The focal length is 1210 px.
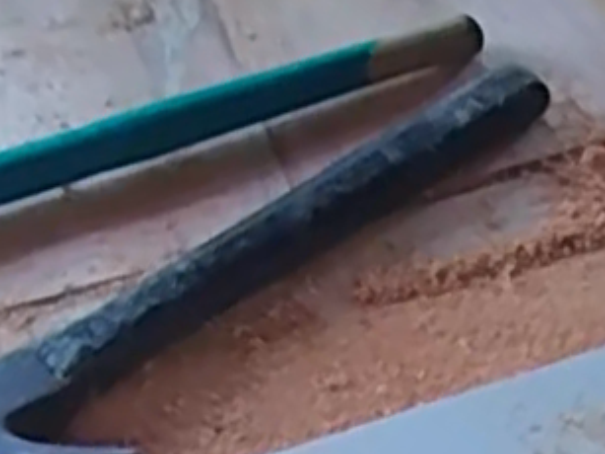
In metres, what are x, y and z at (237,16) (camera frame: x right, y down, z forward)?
(-0.038, -0.122, 0.701)

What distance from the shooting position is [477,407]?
0.47m

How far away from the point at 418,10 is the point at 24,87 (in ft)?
0.74

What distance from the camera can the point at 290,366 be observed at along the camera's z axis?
1.695 ft

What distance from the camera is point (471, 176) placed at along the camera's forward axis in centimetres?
59.2

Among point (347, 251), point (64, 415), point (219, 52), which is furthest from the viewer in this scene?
point (219, 52)

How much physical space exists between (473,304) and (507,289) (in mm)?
18

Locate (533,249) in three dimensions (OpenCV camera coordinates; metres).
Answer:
(0.105, 0.010, 0.552)

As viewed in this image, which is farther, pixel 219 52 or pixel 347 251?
pixel 219 52

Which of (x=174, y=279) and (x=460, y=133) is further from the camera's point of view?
(x=460, y=133)

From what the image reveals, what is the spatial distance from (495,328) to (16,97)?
29.8 cm

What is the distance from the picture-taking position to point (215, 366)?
520 millimetres

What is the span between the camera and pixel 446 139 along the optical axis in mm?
576

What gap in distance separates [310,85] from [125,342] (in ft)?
0.61

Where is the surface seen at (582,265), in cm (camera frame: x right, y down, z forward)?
(12.6, 1.7, 54.4)

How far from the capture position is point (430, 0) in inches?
27.37

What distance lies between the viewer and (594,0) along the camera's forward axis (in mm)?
684

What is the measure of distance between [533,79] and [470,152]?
0.173ft

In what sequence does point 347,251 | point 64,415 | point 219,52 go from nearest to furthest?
1. point 64,415
2. point 347,251
3. point 219,52

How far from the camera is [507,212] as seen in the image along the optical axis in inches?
22.58

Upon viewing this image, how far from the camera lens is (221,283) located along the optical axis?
53.7 cm

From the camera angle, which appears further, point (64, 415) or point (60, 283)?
point (60, 283)

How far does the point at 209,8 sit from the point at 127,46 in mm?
56
